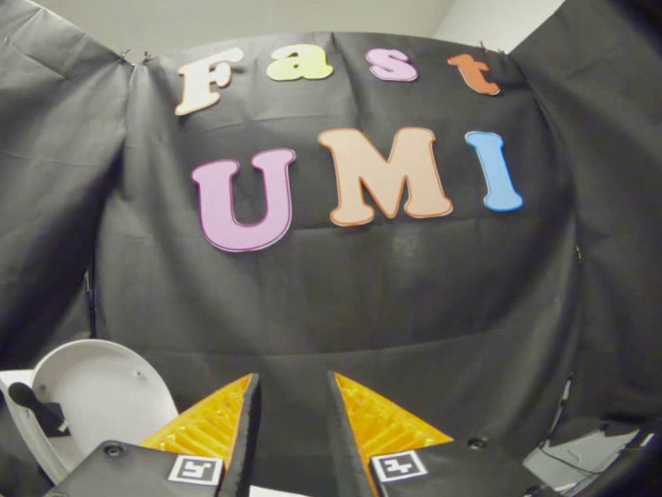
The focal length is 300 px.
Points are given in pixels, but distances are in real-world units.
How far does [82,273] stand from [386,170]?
36.06 inches

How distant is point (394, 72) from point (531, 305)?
927 mm

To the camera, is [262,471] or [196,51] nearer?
[262,471]

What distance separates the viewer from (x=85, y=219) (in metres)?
0.659

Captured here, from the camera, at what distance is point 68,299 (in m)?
0.580

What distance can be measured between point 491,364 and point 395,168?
25.92 inches

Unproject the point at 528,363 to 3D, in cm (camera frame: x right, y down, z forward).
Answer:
(59.0, 36.8, 68.8)

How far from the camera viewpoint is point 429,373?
681mm

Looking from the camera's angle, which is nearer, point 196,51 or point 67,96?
point 67,96

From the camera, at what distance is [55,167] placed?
1.771 feet

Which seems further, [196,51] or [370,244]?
[196,51]

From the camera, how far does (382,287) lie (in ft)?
2.361

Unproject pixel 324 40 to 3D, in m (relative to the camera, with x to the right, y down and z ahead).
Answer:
(0.007, -0.876, 0.862)

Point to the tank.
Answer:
(22, 417)

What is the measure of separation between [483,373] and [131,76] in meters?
1.686

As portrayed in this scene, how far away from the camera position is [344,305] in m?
0.711

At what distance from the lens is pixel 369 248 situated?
28.89 inches

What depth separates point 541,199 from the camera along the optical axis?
775 millimetres
